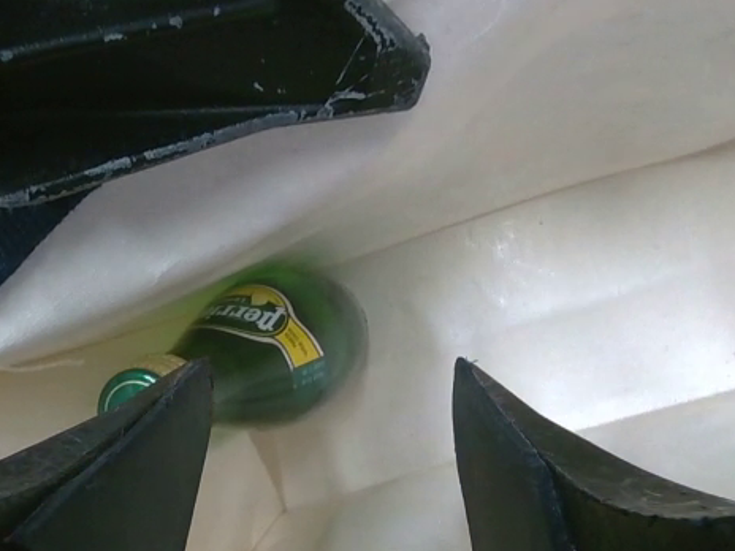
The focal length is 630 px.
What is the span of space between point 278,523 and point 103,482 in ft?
0.82

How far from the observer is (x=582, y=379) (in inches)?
12.56

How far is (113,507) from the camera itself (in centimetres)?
8.7

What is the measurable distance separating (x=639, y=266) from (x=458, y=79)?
8.33 inches

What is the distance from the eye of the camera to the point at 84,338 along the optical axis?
0.15m

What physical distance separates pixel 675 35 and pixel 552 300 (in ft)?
0.55

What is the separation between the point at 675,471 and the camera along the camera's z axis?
26.6cm

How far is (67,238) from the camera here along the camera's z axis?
121 millimetres

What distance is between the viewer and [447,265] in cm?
32.9

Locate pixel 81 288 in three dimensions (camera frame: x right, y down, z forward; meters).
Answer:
(-0.061, 0.003, 0.130)

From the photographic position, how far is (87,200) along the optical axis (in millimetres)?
119

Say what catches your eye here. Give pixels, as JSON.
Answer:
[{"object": "green glass bottle", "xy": [268, 345]}]

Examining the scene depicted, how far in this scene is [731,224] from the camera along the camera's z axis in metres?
0.30

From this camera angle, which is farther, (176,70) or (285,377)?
(285,377)

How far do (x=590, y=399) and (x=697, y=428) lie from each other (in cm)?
5.0

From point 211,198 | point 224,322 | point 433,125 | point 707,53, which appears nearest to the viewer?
point 211,198

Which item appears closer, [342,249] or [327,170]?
[327,170]

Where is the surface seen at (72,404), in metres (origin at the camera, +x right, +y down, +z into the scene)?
(-0.083, 0.036, 0.171)
